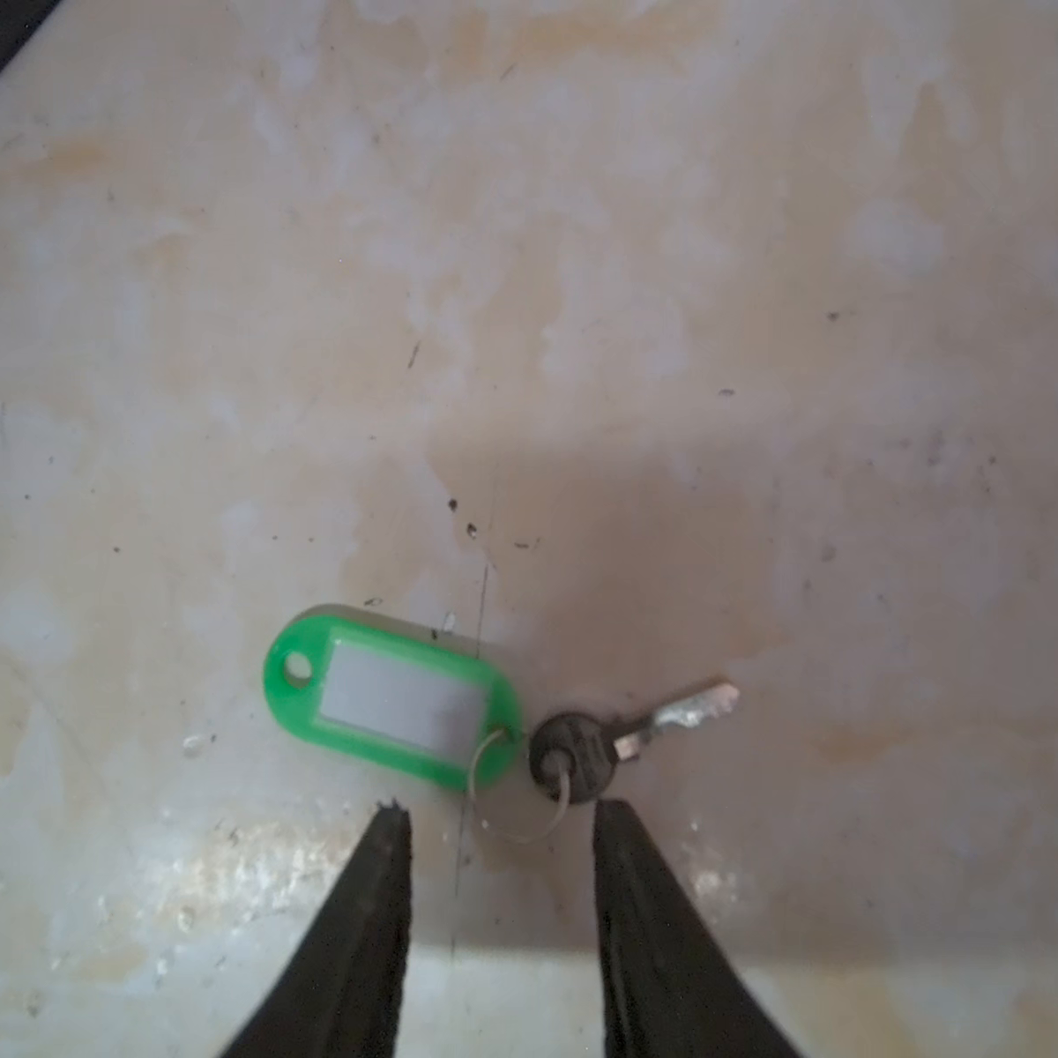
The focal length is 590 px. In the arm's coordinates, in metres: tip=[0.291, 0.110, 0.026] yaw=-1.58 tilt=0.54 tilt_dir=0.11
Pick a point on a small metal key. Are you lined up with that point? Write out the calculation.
Small metal key: at (581, 743)
Going straight down, the gripper lands at: (499, 814)
Gap right in the image ≈ 0.015 m
Gap up in the image ≈ 0.012 m
Image right, in the arm's axes = (cos(yaw), sin(yaw)) = (cos(-1.58), sin(-1.58)) = (-0.009, -1.000)
Image up, in the arm's axes = (-sin(yaw), cos(yaw)) = (1.000, -0.009)
Move = gap right * image right + gap up * image up = 0.015 * (-0.009, -1.000) + 0.012 * (1.000, -0.009) = (0.012, -0.015) m
New position = tip + move = (0.291, 0.110) + (0.012, -0.015) = (0.303, 0.095) m
Distance to move = sqrt(0.012^2 + (-0.015)^2) = 0.019 m
Lined up (within 0.02 m)? 0.019 < 0.02, so yes
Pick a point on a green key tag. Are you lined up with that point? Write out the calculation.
Green key tag: at (369, 692)
Going straight down, the gripper lands at: (499, 814)
Gap right in the image ≈ -0.024 m
Gap up in the image ≈ 0.021 m
Image right, in the arm's axes = (cos(yaw), sin(yaw)) = (cos(-1.58), sin(-1.58)) = (-0.009, -1.000)
Image up, in the arm's axes = (-sin(yaw), cos(yaw)) = (1.000, -0.009)
Move = gap right * image right + gap up * image up = -0.024 * (-0.009, -1.000) + 0.021 * (1.000, -0.009) = (0.021, 0.024) m
New position = tip + move = (0.291, 0.110) + (0.021, 0.024) = (0.312, 0.134) m
Distance to move = sqrt(0.021^2 + 0.024^2) = 0.032 m
Lined up (within 0.02 m)? 0.032 >= 0.02, so no
